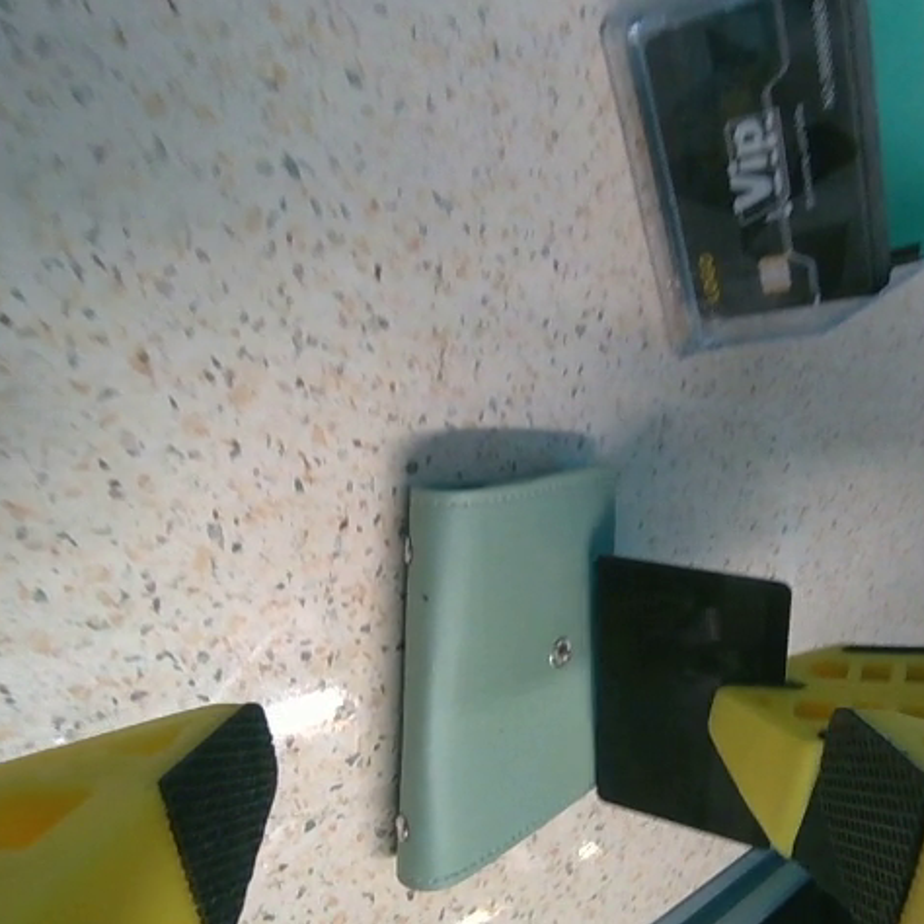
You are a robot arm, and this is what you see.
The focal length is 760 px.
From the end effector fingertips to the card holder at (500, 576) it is 10 cm.
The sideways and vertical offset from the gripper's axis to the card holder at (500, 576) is 1 cm to the left and 4 cm down.
